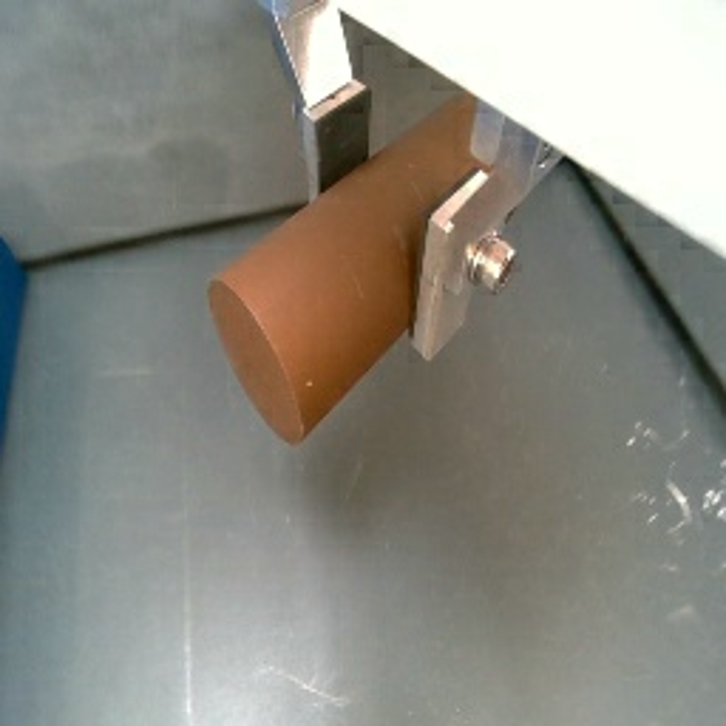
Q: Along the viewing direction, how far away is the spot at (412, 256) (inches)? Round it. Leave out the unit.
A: 5
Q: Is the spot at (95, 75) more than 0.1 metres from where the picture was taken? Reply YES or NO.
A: YES
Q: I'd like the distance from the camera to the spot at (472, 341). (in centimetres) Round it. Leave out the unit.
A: 23
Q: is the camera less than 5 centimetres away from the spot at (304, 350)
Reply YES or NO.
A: NO
